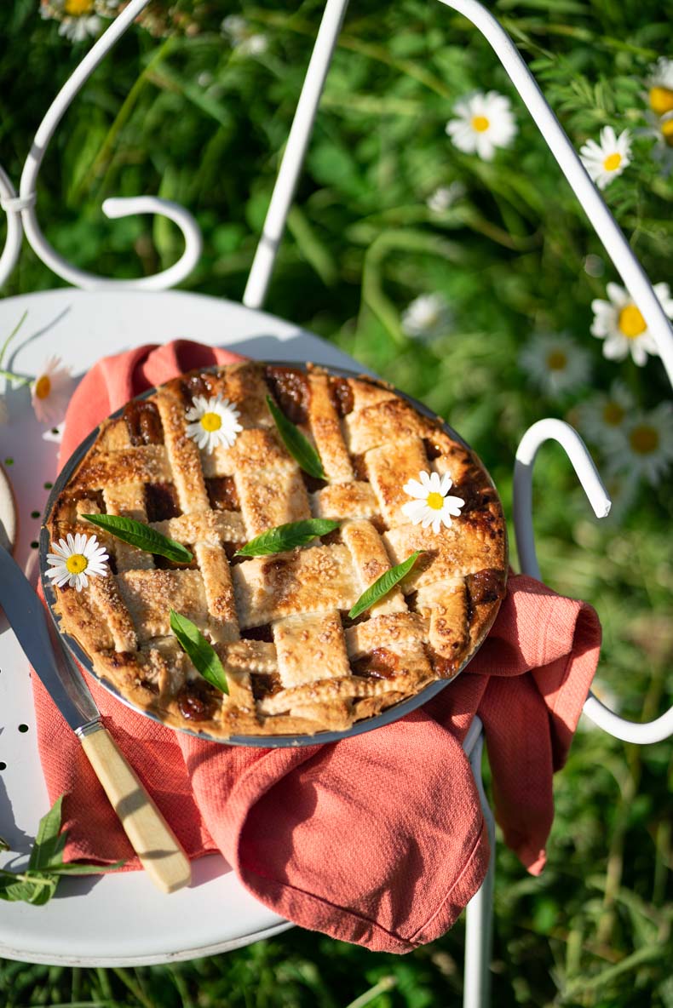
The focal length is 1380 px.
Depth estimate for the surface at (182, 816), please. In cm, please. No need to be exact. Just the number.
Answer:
70
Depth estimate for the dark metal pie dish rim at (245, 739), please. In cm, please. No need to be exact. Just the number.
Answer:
66
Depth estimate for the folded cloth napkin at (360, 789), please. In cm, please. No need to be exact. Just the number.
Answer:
69
